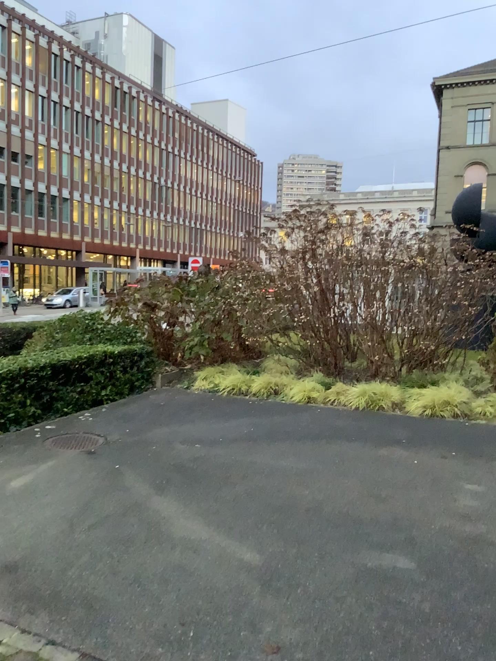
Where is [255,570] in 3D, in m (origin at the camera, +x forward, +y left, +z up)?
(3.16, -0.05, -1.42)

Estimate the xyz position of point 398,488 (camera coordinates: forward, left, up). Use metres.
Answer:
(4.50, -1.23, -1.35)

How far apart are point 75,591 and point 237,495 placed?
1.66 m

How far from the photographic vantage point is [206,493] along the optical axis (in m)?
4.38

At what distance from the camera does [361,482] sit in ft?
15.1

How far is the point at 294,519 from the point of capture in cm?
389

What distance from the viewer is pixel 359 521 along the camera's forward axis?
12.6 feet

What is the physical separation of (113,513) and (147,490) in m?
0.49

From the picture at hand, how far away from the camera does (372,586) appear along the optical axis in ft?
9.86

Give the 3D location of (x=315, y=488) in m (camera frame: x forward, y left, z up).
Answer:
(4.50, -0.56, -1.35)

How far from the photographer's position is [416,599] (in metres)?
2.89

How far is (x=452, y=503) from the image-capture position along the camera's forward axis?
165 inches

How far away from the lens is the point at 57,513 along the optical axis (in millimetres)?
3941

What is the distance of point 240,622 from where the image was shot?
2.65 m
